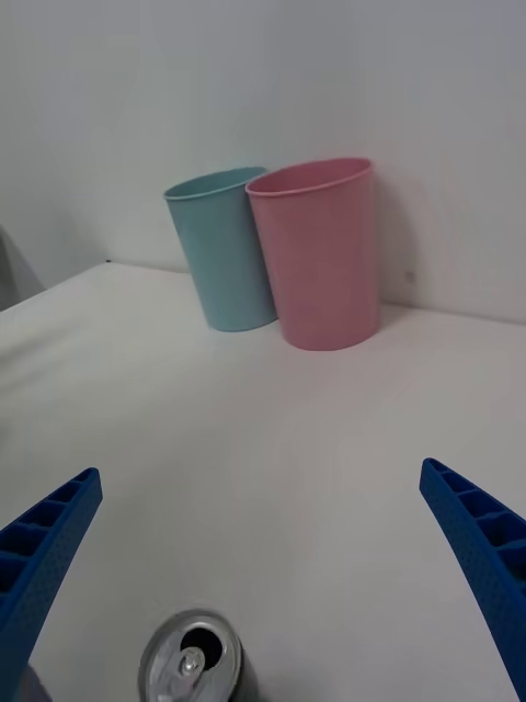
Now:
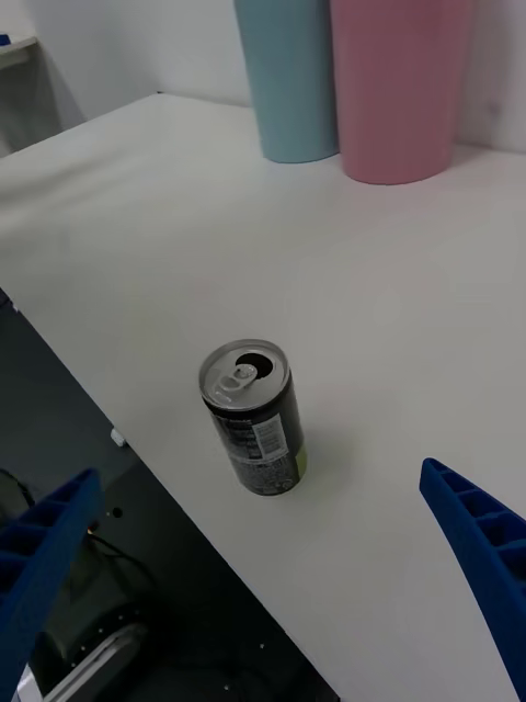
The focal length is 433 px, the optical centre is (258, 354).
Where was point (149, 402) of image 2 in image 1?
[92, 652]
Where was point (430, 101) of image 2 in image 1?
[351, 280]
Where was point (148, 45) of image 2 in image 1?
[95, 223]
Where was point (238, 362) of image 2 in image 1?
[183, 646]
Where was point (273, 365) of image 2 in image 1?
[222, 646]
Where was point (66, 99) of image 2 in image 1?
[19, 265]
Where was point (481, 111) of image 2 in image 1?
[398, 277]
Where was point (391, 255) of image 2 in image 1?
[339, 431]
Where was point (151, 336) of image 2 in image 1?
[96, 554]
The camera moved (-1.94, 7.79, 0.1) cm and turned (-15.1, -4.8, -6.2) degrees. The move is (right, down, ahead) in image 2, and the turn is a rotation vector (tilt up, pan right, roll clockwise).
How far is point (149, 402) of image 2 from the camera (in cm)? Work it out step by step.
Same point in image 1: (92, 652)
Lens distortion: too large to triangulate
Depth by eye ≈ 37.5 cm
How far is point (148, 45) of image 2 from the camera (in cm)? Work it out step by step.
Same point in image 1: (95, 223)
Lens distortion: too large to triangulate
Depth by eye ≈ 104.5 cm
